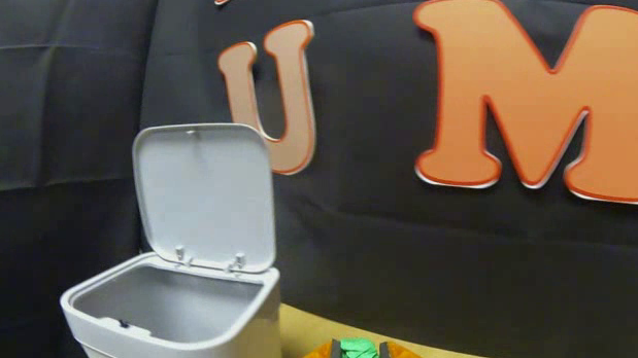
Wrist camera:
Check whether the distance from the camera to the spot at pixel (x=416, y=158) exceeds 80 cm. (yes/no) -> no
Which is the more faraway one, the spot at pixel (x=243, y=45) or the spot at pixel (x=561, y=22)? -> spot at pixel (x=243, y=45)
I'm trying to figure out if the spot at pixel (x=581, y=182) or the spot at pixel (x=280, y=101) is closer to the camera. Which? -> spot at pixel (x=581, y=182)
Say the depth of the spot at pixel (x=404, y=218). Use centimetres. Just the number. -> 52.0
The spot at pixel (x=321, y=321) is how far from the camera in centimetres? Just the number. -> 67.9
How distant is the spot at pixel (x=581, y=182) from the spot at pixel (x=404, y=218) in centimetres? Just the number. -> 28.7
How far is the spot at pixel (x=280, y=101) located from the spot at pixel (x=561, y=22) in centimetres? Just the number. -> 49.9
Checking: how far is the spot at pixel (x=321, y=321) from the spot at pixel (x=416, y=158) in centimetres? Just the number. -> 46.7
